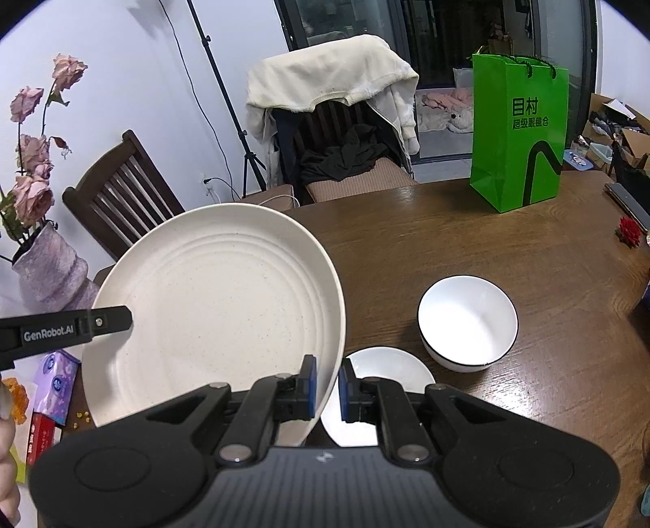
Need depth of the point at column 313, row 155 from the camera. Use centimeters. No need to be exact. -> 114 cm
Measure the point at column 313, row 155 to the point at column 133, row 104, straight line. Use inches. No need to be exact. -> 31 in
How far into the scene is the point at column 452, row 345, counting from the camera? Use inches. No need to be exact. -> 13 in
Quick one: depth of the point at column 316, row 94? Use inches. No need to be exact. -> 39 in
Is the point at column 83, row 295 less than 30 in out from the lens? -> Yes
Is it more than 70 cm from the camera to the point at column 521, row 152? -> No
